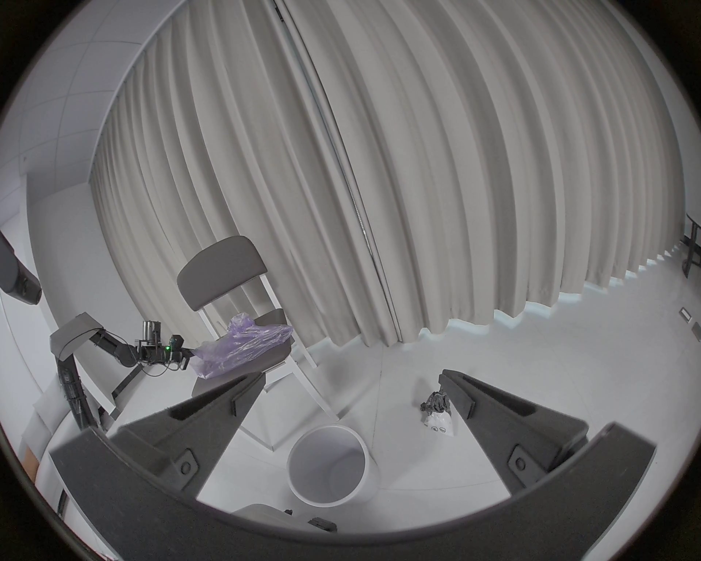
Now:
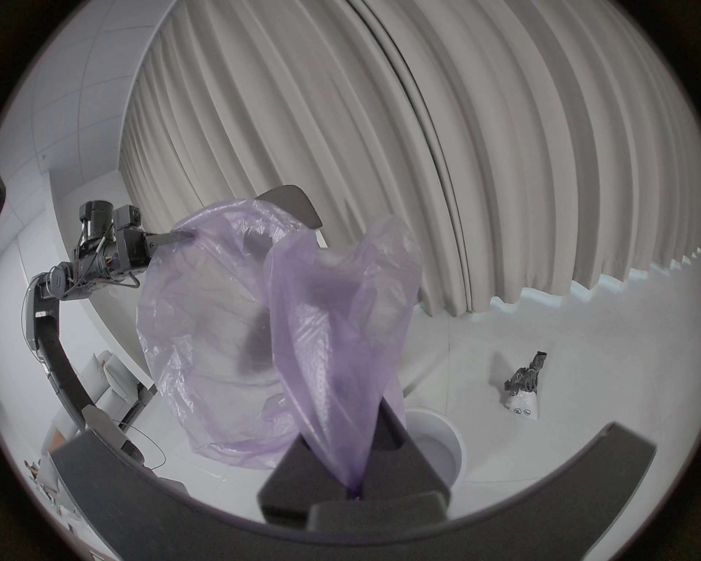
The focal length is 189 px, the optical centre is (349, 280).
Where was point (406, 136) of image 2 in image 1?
[337, 197]
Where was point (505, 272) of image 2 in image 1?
[428, 308]
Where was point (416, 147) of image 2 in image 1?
[343, 208]
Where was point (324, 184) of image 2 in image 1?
[273, 230]
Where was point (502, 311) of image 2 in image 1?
[431, 340]
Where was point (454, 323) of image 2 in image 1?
[387, 352]
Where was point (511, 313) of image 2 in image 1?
[438, 341]
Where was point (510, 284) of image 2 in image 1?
[433, 317]
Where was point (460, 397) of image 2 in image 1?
[387, 417]
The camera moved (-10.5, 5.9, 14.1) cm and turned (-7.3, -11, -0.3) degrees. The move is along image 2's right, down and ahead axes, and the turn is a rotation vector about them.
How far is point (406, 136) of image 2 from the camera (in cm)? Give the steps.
Match in image 1: (337, 197)
Lens distortion: too large to triangulate
Depth by eye ≈ 51.7 cm
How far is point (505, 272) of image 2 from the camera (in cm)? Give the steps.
Match in image 1: (428, 308)
Lens distortion: too large to triangulate
Depth by eye ≈ 63.8 cm
